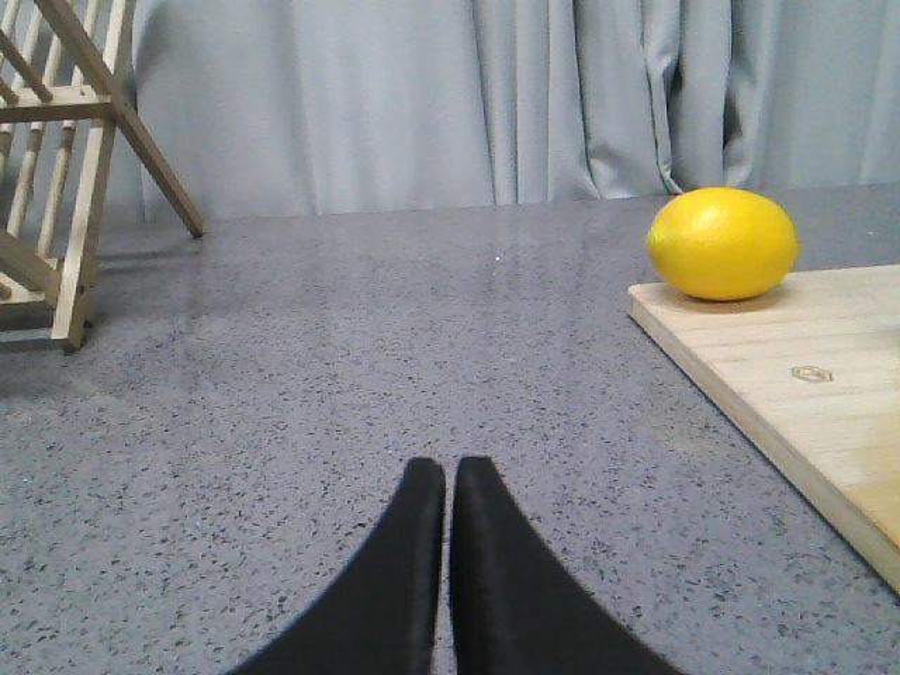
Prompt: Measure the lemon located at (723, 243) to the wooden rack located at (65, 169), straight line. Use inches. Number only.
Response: 17.5

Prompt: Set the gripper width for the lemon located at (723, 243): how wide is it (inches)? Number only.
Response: 3.2

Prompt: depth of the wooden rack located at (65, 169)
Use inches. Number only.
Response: 19.7

